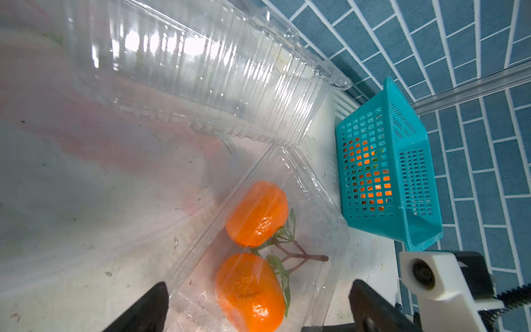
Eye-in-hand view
Quick question: the orange at (259, 217) or the container at (187, 45), which is closer to the gripper's fingertips?
The orange.

If you use the teal basket at (390, 199) as a reference, is the orange at (259, 217) on the left or the right in the photo?
Left.

Answer up or down. In the frame, which way is the teal basket at (390, 199) from the container at (187, 45)?
Down.

Toward the container at (187, 45): does the teal basket at (390, 199) go closer to the camera or farther from the camera?
Closer.

